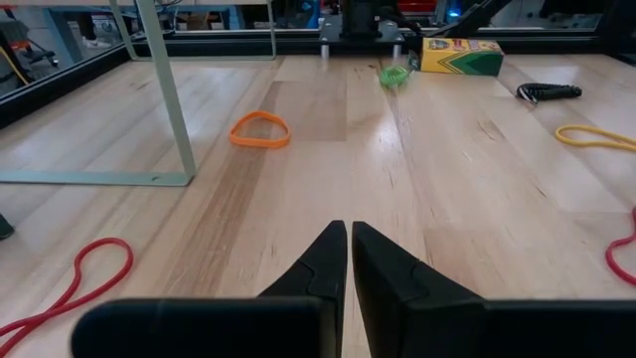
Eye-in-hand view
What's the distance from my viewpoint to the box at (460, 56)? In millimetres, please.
403 mm.

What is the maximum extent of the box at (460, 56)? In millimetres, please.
96 mm.

